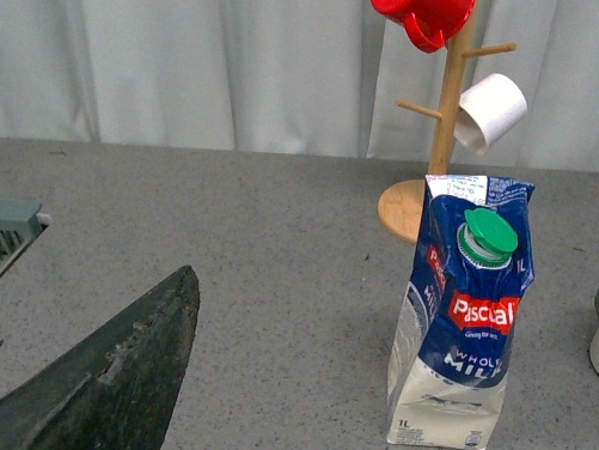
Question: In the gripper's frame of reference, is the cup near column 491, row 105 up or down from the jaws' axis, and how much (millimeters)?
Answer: Move the gripper 103 mm down.

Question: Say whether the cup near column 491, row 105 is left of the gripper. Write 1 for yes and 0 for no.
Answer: 0

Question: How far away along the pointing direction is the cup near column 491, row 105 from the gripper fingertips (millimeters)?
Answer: It's 414 mm.

